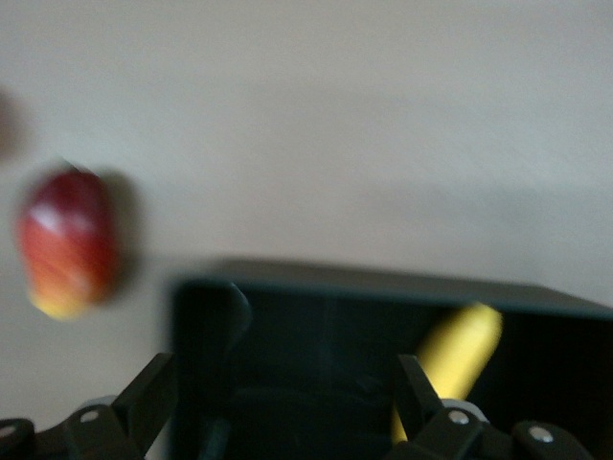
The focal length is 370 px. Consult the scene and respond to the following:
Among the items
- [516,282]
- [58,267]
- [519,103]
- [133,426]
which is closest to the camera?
[133,426]

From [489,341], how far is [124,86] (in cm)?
36.9

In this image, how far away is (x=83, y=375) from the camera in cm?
34.2

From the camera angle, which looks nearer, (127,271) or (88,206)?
(88,206)

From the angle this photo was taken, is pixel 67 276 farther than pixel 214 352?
No

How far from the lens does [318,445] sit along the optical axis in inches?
13.98

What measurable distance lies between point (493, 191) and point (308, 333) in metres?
0.206

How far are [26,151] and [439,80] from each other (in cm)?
35.2

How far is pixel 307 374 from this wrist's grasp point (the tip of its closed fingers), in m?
0.193

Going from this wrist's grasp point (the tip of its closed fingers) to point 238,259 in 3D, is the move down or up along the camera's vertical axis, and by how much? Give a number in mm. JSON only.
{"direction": "up", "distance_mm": 40}

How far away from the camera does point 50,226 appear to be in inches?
10.30

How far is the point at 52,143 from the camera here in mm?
310

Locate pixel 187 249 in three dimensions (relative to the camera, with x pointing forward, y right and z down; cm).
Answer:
(32.5, -10.7, 1.4)

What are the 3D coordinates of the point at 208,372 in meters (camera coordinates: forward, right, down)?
(0.342, -0.094, 0.128)

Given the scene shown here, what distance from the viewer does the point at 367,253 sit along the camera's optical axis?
328 mm

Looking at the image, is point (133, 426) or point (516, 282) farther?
point (516, 282)

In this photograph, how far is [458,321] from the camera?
31.4 centimetres

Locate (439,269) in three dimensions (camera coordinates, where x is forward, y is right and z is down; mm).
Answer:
(331, 116, 32)

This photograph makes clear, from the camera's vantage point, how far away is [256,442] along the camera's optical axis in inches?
13.94

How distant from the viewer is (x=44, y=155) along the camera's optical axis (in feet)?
1.022

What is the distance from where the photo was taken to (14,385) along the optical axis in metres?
0.343

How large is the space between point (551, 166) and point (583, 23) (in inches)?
4.54

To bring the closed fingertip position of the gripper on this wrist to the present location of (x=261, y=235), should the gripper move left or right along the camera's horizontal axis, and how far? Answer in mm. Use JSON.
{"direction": "left", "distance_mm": 32}

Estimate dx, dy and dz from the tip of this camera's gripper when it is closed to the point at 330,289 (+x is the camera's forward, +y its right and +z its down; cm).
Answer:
(7.5, 2.4, -2.6)

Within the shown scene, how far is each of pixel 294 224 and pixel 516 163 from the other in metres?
0.199

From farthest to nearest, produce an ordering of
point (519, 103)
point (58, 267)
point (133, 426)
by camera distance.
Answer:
point (519, 103), point (58, 267), point (133, 426)

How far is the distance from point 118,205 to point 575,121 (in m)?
0.397
